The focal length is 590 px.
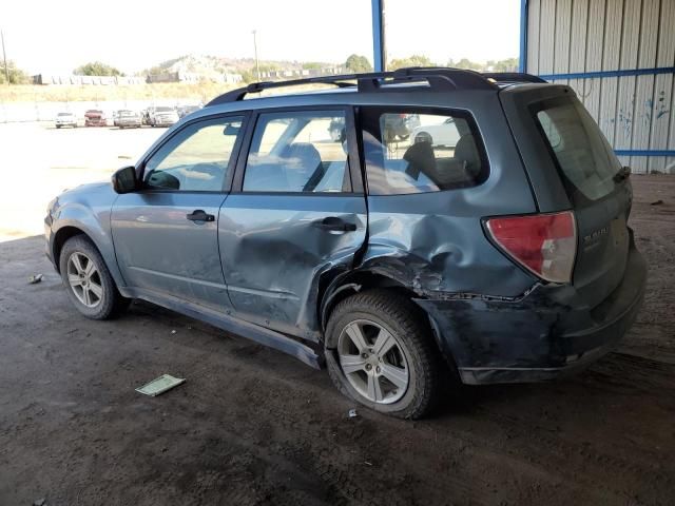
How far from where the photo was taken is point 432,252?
2.91 m

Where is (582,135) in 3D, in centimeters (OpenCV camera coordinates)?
(136, -65, 326)

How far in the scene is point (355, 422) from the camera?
337 centimetres

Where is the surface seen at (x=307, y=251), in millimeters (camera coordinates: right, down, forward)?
(-175, -9, 3410)

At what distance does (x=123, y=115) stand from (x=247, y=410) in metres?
42.9

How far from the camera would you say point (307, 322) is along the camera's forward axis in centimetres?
358

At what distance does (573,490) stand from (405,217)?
1500 millimetres

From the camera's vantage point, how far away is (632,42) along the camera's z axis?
42.5 ft

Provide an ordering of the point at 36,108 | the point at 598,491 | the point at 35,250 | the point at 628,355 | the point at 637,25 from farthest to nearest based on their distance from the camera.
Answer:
the point at 36,108 → the point at 637,25 → the point at 35,250 → the point at 628,355 → the point at 598,491

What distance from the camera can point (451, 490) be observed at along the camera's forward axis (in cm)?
274

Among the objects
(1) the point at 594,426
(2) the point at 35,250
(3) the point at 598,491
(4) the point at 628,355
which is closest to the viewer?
(3) the point at 598,491

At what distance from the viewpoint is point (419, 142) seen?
3.16 meters

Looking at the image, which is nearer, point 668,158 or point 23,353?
point 23,353

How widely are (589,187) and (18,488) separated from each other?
323 cm

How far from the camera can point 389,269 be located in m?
3.07

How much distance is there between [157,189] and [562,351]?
302 cm

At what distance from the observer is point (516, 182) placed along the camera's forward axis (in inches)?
107

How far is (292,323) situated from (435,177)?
1317mm

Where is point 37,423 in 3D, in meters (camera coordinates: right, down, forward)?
(-1.80, 1.02, 3.52)

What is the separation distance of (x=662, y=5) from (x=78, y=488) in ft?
46.0

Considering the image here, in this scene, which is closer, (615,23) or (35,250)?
(35,250)

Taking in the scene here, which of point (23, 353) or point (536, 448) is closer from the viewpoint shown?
point (536, 448)

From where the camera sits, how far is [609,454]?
9.62ft
